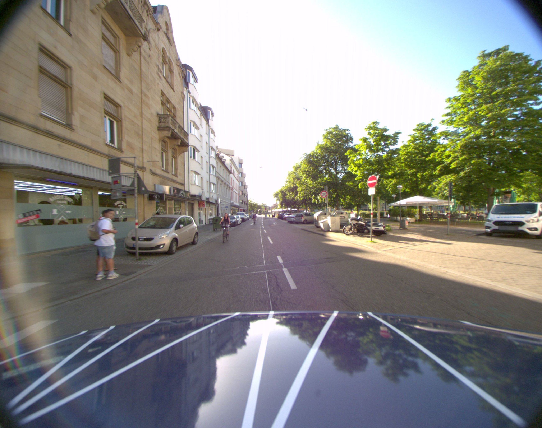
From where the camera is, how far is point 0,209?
18.8ft

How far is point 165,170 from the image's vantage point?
627 inches

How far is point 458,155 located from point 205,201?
26.5 m

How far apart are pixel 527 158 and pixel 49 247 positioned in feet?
94.0

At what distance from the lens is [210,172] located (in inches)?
1107

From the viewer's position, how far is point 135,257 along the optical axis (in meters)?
7.42

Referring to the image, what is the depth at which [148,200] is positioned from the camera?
41.7 feet

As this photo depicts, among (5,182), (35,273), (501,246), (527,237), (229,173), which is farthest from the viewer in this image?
(229,173)

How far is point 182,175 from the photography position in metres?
18.9

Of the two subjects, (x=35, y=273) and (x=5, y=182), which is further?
(x=5, y=182)

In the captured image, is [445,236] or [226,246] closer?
[226,246]

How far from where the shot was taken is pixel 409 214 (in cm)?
2053

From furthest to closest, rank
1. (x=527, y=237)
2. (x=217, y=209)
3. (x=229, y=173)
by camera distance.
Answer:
(x=229, y=173) → (x=217, y=209) → (x=527, y=237)

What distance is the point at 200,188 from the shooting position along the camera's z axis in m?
22.5

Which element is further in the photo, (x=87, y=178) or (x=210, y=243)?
(x=210, y=243)

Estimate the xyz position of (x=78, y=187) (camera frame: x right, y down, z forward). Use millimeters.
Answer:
(-8345, -1229, 8189)

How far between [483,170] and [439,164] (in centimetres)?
348

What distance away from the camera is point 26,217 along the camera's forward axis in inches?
251

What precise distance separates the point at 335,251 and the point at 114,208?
13.5 metres

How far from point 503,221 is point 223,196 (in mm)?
35716

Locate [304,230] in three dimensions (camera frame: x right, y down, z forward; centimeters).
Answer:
(286, 128, 1680)

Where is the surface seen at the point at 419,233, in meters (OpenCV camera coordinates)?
(9.05, 1.05, 11.64)

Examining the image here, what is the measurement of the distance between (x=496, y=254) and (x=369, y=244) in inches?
155
